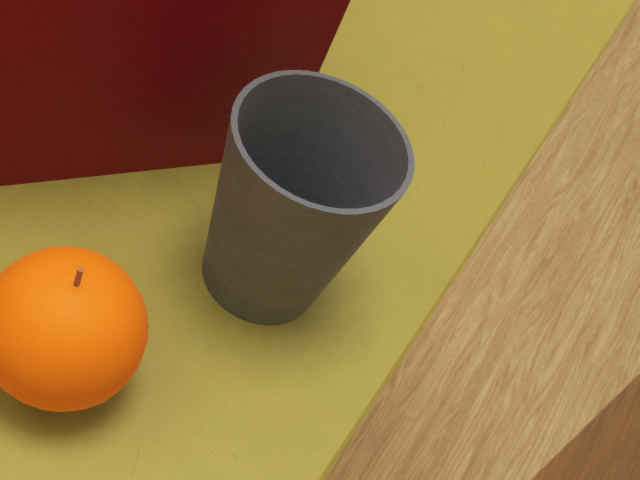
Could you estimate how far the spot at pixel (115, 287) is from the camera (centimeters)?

44.8 cm

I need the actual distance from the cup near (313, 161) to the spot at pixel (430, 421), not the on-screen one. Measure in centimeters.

100.5 cm

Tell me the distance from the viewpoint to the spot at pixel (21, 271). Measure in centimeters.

44.2 cm

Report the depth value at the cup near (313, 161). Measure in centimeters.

53.7 cm

